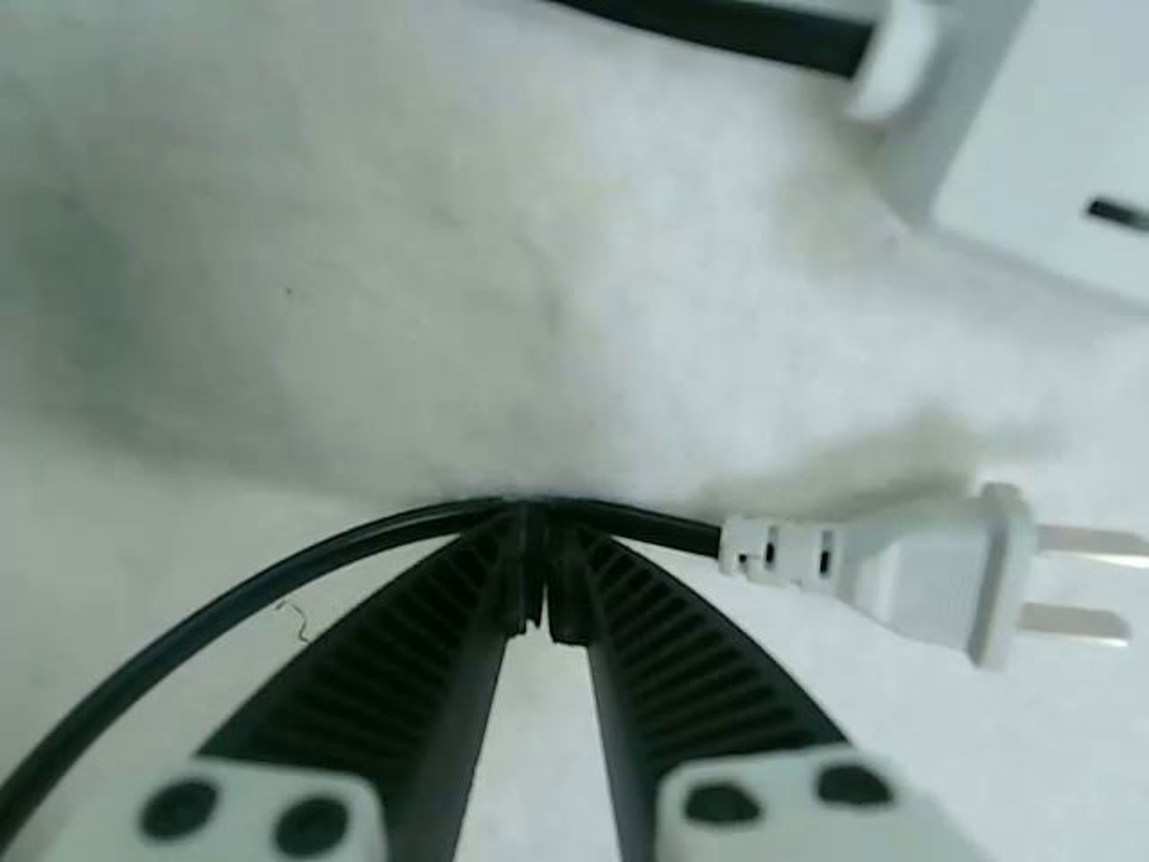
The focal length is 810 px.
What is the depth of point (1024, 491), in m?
0.145
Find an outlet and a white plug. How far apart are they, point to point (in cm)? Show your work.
Outlet: at (1018, 151), depth ≈ 10.1 cm
White plug: at (930, 566), depth ≈ 13.3 cm
Gap in the image plane ≈ 5.7 cm
Depth gap = 13.3 − 10.1 = 3.2 cm
Distance = √(gap in the image plane² + depth gap²) = √(5.7² + 3.2²) = 6.5 cm
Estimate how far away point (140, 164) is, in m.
0.119
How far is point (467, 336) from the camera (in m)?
0.132
